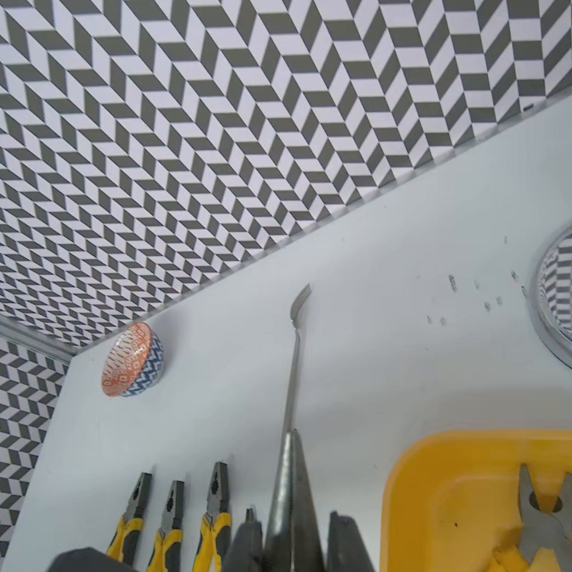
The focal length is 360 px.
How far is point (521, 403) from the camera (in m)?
0.284
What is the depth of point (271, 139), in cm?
43.7
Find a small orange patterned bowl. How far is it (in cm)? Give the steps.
Position in the image: (133, 367)
Edge pixels: (102, 388), (159, 340)
Apparent span = √((159 − 102)² + (388 − 340)²) = 75 px
Actual span ≈ 11.7 cm
Distance = focal length × actual span ÷ apparent span = 360 × 11.7 ÷ 75 = 56.2 cm
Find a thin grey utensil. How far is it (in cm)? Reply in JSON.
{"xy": [295, 367], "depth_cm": 42.2}
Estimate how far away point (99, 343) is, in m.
0.756
